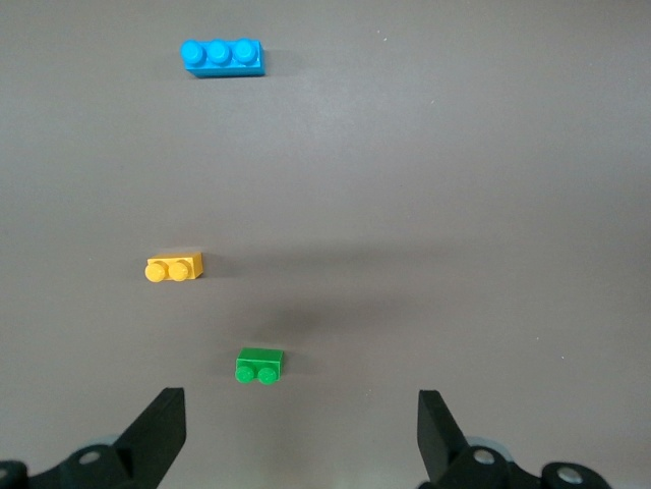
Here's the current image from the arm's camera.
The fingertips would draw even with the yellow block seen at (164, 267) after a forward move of 14.3 inches.
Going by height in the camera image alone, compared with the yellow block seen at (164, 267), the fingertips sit lower.
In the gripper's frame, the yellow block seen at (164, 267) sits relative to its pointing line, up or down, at 0.2 inches up.
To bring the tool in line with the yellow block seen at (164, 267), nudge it left.
